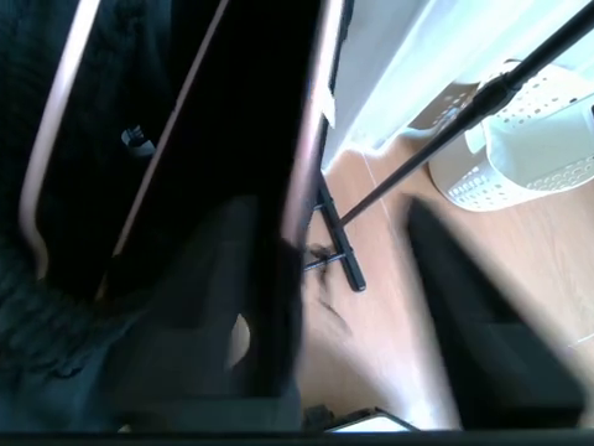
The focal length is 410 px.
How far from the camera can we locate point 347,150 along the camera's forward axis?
1313 mm

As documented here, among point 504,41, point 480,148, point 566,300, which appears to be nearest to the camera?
point 504,41

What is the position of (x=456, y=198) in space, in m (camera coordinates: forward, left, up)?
(1.266, -0.503, 0.077)

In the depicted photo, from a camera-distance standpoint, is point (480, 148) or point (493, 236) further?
point (493, 236)

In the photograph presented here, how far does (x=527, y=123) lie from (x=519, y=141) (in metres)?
0.066

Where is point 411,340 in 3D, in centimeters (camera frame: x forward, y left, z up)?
(120.4, -34.5, -35.2)

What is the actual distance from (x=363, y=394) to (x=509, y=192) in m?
0.688

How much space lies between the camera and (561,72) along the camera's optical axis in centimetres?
109.2

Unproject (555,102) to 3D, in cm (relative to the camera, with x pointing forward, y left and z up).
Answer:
(118.4, -77.1, 36.1)

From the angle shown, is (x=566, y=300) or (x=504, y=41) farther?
(x=566, y=300)

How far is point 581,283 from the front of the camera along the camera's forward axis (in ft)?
4.321

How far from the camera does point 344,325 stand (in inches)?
46.93

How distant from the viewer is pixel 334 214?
4.049 feet

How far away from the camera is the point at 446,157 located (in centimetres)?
120.3

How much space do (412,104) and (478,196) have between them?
363 millimetres

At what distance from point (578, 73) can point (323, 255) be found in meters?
0.891

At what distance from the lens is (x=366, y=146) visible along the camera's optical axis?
1.299 meters

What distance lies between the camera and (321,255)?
4.024 ft

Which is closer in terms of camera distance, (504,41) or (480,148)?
(504,41)

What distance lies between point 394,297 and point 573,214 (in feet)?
2.400

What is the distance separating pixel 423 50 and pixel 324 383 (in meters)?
0.889

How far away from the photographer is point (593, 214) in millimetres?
1394

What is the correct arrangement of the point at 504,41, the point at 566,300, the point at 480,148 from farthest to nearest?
the point at 566,300 → the point at 480,148 → the point at 504,41
